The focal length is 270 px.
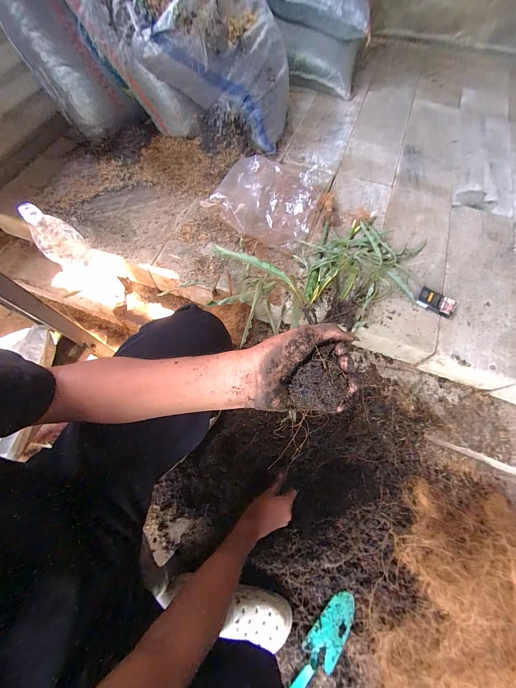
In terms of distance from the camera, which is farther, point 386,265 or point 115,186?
point 115,186

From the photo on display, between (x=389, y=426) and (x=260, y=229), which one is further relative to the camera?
(x=260, y=229)

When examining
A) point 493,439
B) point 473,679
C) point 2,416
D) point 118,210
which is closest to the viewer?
point 2,416

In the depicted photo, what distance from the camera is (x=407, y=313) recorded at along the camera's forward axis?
2.373 feet

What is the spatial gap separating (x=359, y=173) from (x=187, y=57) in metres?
0.62

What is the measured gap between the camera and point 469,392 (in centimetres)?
74.0

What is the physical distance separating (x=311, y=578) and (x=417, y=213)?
1.07m

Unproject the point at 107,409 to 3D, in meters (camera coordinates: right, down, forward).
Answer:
(-0.166, 0.072, 0.292)

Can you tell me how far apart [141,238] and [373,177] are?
32.39 inches

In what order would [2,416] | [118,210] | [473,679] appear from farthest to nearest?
[118,210] → [473,679] → [2,416]

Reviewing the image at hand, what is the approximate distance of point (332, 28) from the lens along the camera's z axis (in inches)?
40.71

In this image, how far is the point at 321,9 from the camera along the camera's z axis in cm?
98.8

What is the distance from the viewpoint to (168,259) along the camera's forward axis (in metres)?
0.77

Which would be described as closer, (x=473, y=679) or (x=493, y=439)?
(x=473, y=679)

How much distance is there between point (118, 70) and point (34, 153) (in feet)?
1.24

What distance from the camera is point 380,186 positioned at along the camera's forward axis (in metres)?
0.93

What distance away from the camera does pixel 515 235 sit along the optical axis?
85.9cm

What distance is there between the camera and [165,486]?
676 millimetres

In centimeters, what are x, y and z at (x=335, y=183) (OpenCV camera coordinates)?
(27.0, -55.7, 92.5)

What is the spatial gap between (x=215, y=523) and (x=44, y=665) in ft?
1.37

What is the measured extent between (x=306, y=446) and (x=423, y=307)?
48.9 cm

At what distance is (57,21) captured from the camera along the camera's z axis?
0.69 meters

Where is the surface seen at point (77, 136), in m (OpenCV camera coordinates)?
(-0.607, -0.696, 0.891)
